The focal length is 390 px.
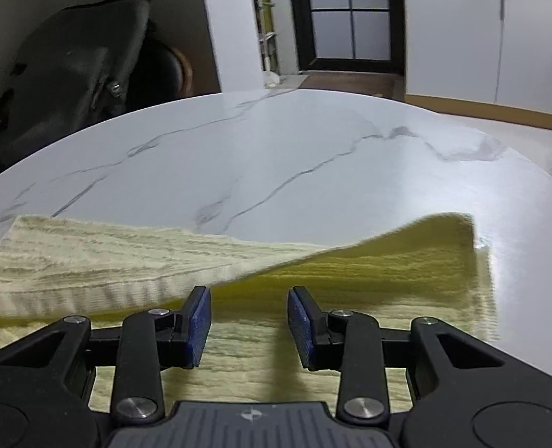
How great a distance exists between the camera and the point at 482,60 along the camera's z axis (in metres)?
1.559

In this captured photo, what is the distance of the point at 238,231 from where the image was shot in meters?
0.232

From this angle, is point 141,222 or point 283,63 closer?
point 141,222

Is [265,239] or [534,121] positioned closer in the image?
[265,239]

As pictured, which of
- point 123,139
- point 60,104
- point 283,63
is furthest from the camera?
point 283,63

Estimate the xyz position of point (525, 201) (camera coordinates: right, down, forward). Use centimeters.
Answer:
(17.0, -1.3, 22.4)

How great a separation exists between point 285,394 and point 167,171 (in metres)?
0.209

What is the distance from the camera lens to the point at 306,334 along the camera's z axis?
105 mm

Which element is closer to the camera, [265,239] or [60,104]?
[265,239]

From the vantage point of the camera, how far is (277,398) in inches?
5.58

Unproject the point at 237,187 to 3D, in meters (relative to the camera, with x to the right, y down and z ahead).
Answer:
(-0.027, -0.026, 0.269)

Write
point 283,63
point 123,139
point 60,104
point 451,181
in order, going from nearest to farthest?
point 451,181
point 123,139
point 60,104
point 283,63

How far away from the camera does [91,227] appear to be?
0.820ft

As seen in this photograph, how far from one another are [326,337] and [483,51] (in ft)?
6.344

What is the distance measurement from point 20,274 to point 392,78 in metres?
2.396

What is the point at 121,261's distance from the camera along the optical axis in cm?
21.3

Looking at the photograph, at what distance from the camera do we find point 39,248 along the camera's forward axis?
0.235m

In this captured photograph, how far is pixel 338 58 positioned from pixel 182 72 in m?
1.976

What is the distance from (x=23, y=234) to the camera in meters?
0.252

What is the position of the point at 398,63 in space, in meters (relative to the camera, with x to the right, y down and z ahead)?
(0.778, -0.992, 2.181)

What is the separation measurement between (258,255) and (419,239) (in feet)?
0.281

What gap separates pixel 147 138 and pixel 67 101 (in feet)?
1.318

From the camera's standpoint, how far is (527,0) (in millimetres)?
1263
